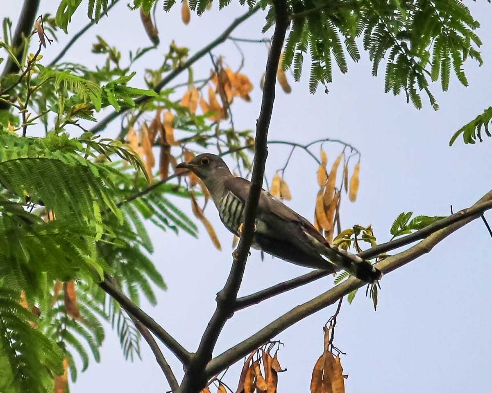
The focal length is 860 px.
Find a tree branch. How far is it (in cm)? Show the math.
Position in the image: (279, 288)
Edges: (234, 305), (328, 270)
Span in pixels = √((328 − 234)² + (305 − 270)²) = 100 px
True span ≈ 13.3 cm
Depth = focal length × true span / span in pixels = 860 × 13.3 / 100 = 114.4 cm
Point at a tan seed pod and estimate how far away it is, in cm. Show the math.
Position in the image: (332, 182)
Edges: (325, 207), (342, 153)
Span in pixels = √((342 − 325)² + (207 − 153)²) = 57 px
True span ≈ 8.4 cm
Depth = focal length × true span / span in pixels = 860 × 8.4 / 57 = 126.7 cm
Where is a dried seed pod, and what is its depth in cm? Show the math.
Position in the image: (354, 183)
Edges: (351, 201), (357, 162)
Span in pixels = √((357 − 351)² + (201 − 162)²) = 39 px
True span ≈ 5.9 cm
Depth = focal length × true span / span in pixels = 860 × 5.9 / 39 = 130.1 cm
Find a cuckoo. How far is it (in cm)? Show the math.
Position in the image: (273, 222)
Edges: (180, 163), (374, 281)
Span in pixels = √((374 − 180)² + (281 − 163)²) = 227 px
True span ≈ 33.7 cm
Depth = focal length × true span / span in pixels = 860 × 33.7 / 227 = 127.7 cm
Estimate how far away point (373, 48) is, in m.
1.070
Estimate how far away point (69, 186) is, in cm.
93.4
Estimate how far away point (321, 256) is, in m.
1.225
